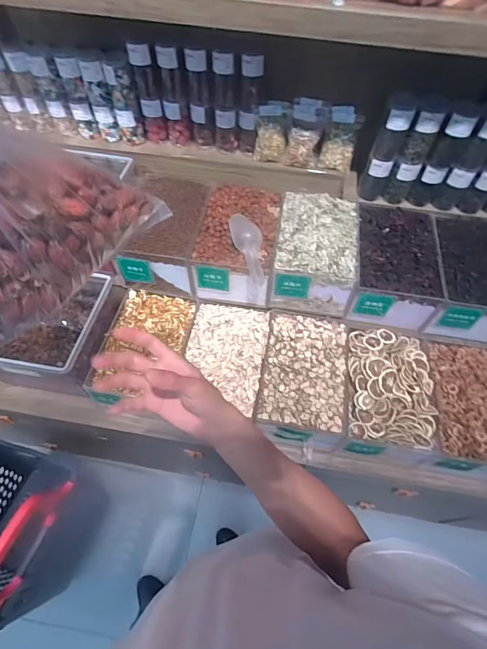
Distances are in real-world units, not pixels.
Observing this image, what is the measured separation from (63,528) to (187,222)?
1182 mm

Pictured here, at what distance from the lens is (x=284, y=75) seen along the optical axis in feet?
2.876

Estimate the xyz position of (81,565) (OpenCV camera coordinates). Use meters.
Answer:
(-0.585, 0.869, 1.277)

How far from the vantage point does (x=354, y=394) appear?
810mm

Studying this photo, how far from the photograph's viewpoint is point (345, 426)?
2.500ft

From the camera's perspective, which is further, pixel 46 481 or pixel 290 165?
pixel 46 481

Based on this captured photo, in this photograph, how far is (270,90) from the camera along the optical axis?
89.4 centimetres

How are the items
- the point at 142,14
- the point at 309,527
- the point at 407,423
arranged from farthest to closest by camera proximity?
the point at 407,423 > the point at 142,14 > the point at 309,527

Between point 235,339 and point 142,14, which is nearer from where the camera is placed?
point 142,14

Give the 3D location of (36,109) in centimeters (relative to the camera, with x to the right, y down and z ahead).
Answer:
(-56.9, -59.1, 97.1)

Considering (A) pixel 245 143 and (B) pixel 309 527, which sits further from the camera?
(A) pixel 245 143

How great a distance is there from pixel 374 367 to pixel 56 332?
2.523 feet

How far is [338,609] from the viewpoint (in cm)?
30.2

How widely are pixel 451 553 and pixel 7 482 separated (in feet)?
5.767

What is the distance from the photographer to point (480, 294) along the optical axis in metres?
0.789

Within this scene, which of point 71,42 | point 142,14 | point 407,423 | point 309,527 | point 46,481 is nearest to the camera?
point 309,527

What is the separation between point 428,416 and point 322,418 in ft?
0.761

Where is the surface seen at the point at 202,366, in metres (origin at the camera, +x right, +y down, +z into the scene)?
(-0.095, 0.098, 0.821)

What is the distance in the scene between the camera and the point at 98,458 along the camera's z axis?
1414 millimetres

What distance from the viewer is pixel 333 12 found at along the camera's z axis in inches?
22.79

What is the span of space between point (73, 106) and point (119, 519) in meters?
1.399

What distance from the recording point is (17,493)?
1.298 meters

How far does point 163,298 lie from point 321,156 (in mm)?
565
